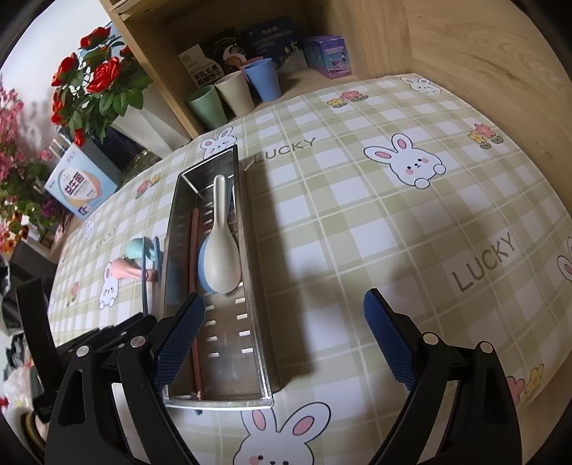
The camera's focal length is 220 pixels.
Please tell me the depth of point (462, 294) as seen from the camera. 0.132 m.
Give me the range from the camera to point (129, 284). 0.264 m.
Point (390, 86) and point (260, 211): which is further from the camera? Point (390, 86).
